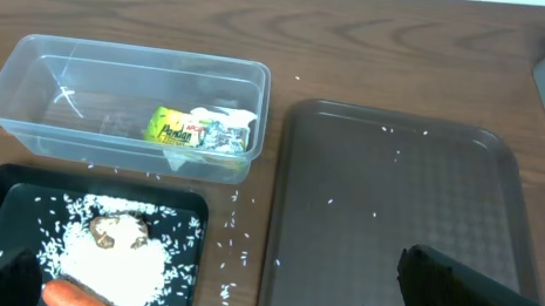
to reach the carrot the gripper should move how much each direction in its frame
Give it in inches. Reply in plain English. Answer: 6.1 inches left, 10.3 inches down and 8.0 inches forward from the fingertips.
